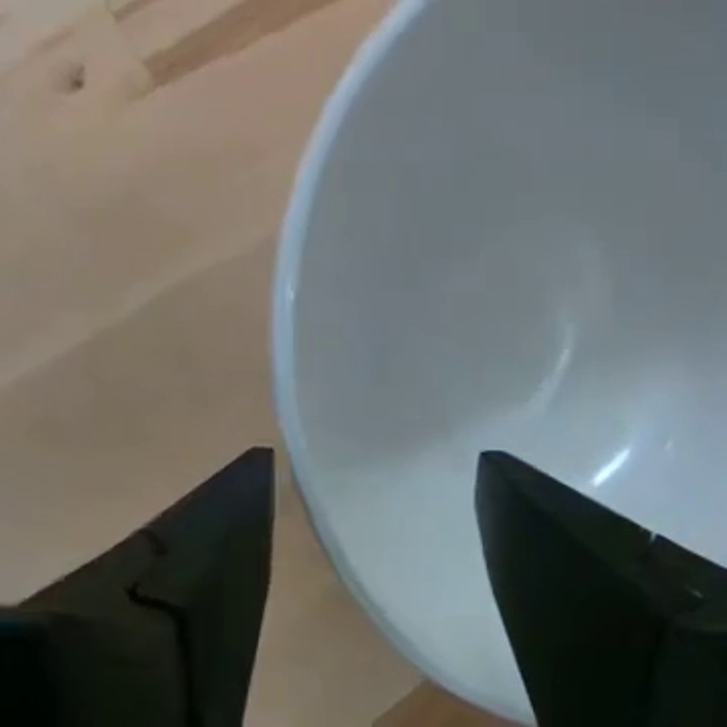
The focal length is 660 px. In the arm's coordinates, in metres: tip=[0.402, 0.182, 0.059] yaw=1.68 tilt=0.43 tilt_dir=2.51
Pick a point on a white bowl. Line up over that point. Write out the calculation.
White bowl: pixel (612, 259)
Spot straight below the gripper: (287, 431)
Offset right in the image ≈ 0.077 m
Offset up in the image ≈ 0.045 m
Image right, in the arm's axes = (cos(yaw), sin(yaw)) = (cos(1.68), sin(1.68)) = (-0.109, 0.994)
Image up, in the arm's axes = (-sin(yaw), cos(yaw)) = (-0.994, -0.109)
Move = offset right * image right + offset up * image up = 0.077 * (-0.109, 0.994) + 0.045 * (-0.994, -0.109) = (-0.053, 0.072) m
Target = tip + move = (0.402, 0.182) + (-0.053, 0.072) = (0.349, 0.254) m
Length of the move = sqrt((-0.053)^2 + 0.072^2) = 0.089 m
Lined up already (within 0.02 m)? 0.089 >= 0.02, so no
